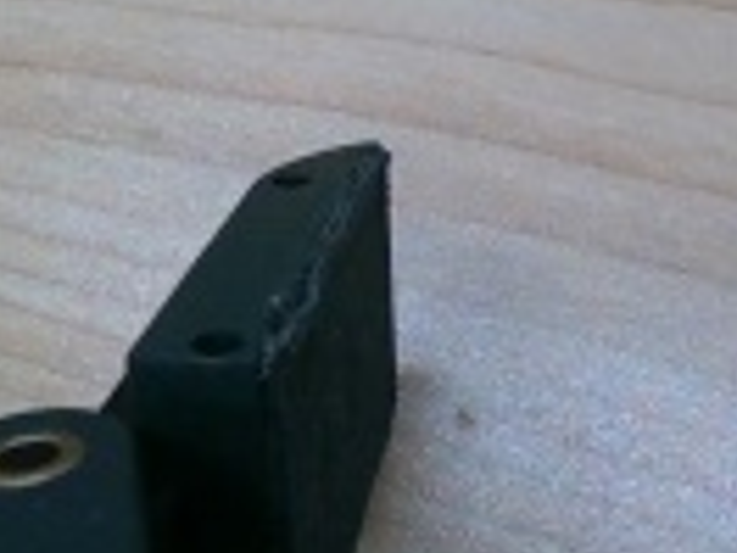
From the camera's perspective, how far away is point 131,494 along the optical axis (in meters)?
0.068

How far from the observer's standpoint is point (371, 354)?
0.301 ft

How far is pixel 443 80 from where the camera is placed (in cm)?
13.1

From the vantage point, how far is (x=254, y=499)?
0.073 m

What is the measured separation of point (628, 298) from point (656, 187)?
13 mm

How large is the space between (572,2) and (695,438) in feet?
0.177

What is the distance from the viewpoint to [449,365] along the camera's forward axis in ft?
0.372

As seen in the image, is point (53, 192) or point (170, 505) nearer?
point (170, 505)

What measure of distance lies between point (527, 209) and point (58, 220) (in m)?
0.047

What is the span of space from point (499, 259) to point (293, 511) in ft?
0.165

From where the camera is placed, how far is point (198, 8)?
0.141 meters

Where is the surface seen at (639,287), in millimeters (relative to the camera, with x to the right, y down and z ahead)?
(26, 1, 115)

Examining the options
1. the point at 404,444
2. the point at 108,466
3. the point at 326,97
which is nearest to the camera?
the point at 108,466

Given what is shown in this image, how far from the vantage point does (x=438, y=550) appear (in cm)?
10.5

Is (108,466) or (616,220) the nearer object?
(108,466)

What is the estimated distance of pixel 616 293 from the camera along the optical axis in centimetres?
11.5

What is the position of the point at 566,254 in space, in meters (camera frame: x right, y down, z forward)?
(0.020, -0.002, 0.118)

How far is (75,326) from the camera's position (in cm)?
12.1

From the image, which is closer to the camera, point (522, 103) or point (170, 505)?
point (170, 505)

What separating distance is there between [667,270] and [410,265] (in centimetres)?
2.5

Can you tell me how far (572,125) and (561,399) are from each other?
3.2 centimetres

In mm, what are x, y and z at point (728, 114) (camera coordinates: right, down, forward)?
(38, -17, 124)

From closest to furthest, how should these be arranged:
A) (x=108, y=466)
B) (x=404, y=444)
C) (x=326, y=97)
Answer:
(x=108, y=466) → (x=404, y=444) → (x=326, y=97)
